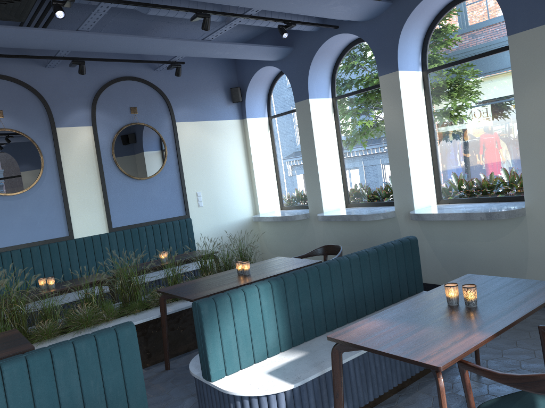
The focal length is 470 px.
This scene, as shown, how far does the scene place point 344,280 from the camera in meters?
3.59

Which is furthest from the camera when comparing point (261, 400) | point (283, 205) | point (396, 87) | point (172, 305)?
point (283, 205)

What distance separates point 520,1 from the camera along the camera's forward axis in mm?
4441

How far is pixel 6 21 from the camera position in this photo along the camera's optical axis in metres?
5.64

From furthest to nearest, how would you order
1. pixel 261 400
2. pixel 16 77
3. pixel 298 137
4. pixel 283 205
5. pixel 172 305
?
1. pixel 283 205
2. pixel 298 137
3. pixel 16 77
4. pixel 172 305
5. pixel 261 400

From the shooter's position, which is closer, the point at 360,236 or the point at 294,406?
the point at 294,406

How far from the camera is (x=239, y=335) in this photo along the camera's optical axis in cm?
300

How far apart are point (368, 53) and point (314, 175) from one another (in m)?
1.86

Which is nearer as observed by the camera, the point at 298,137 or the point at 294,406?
the point at 294,406

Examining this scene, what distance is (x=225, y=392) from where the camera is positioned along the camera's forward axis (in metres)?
2.76

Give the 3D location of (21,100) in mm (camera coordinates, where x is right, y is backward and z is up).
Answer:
(-3260, -6131, 1352)

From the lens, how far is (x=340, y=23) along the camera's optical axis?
20.3ft

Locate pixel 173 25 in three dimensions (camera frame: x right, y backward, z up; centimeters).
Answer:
(-138, -658, 249)

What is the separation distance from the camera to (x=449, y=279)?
17.9 ft

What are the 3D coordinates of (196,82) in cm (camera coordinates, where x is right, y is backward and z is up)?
(-125, -770, 198)

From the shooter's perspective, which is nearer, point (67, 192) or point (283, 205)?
point (67, 192)

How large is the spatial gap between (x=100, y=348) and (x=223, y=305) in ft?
2.50

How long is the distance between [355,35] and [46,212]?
466 centimetres

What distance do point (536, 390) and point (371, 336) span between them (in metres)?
0.81

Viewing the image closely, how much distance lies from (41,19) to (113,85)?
1.54 m

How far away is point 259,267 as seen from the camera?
15.5 ft

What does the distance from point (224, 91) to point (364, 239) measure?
11.6 feet

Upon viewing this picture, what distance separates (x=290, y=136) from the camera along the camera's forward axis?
317 inches
